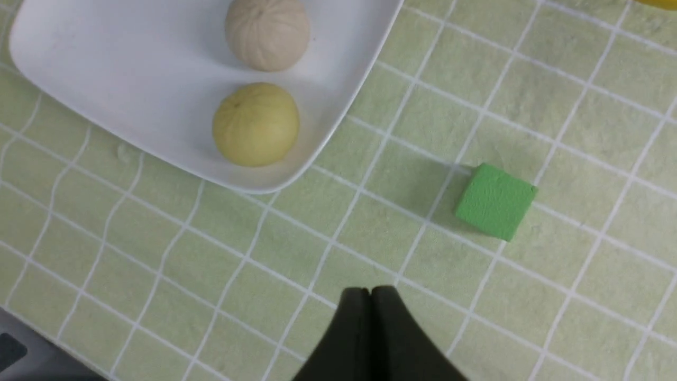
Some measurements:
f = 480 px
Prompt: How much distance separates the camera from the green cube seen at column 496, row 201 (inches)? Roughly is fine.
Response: 11 in, roughly.

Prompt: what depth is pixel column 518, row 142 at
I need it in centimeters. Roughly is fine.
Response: Looks like 31 cm.

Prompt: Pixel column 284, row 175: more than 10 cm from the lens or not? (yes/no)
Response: Yes.

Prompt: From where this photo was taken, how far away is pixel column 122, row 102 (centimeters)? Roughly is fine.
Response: 34 cm from the camera.

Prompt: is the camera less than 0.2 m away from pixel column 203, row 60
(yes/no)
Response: No.

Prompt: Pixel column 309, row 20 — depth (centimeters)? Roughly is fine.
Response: Looks like 32 cm.

